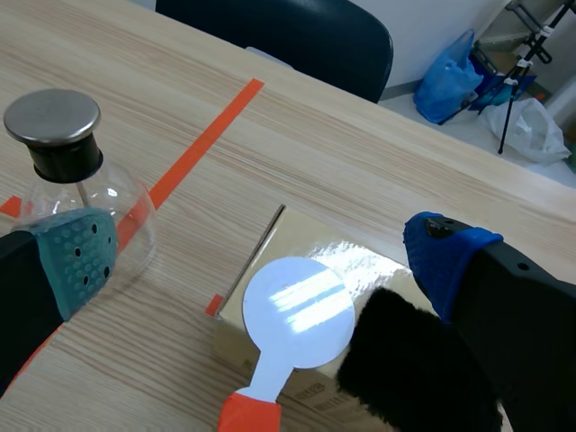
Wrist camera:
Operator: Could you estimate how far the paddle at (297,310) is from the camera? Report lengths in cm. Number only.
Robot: 22.4
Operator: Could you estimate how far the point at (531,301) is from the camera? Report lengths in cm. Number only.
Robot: 6.7
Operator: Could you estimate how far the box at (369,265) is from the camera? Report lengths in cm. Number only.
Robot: 25.1
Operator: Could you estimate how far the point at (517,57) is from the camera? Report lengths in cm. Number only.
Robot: 188.6
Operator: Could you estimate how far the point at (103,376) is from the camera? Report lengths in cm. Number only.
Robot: 27.1
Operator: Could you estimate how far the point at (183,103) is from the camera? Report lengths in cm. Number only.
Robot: 46.1
